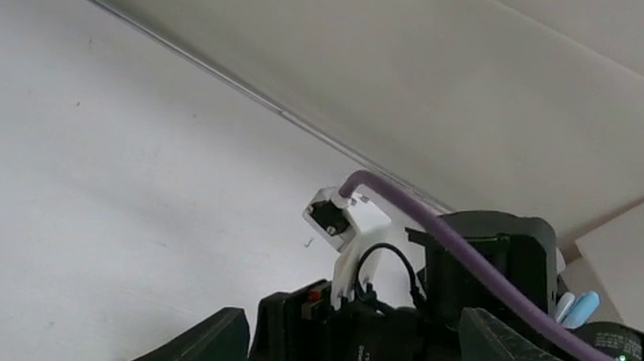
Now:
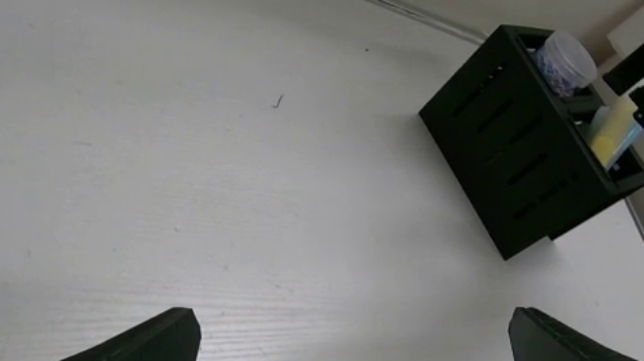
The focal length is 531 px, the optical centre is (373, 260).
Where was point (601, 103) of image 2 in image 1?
[566, 289]
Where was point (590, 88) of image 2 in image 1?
[559, 278]
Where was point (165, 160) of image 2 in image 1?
[218, 269]
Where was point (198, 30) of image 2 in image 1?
[258, 177]
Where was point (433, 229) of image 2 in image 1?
out of view
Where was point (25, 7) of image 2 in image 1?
[140, 139]
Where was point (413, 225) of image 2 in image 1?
out of view
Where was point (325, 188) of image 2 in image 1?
hidden
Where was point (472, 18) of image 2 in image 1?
[467, 206]
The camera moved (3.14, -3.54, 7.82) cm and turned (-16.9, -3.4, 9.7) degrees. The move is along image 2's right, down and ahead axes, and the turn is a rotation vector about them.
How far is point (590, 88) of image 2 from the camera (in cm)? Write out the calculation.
In image 1: (559, 278)
Lens distortion: small
Corrected for the turn = (559, 278) rotated by (16.9, 3.4, -9.7) degrees = (591, 80)
Shift in y = 80 - 88 = -8 px, too small to triangulate
Depth ≈ 52.4 cm
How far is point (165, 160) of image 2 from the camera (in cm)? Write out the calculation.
In image 1: (218, 269)
Lens distortion: small
Corrected for the turn = (218, 269) rotated by (16.9, 3.4, -9.7) degrees = (238, 135)
Shift in x = 238 - 165 = 73 px
Pixels from centre = 238 - 373 = -135 px
Depth = (focal length · move right - pixels from centre · move ahead) / shift = (531 · 3.14 - (-135) · 7.82) / 73 = (1667.34 - (-1055.7)) / 73 = 2723.04 / 73 = 37.3 cm
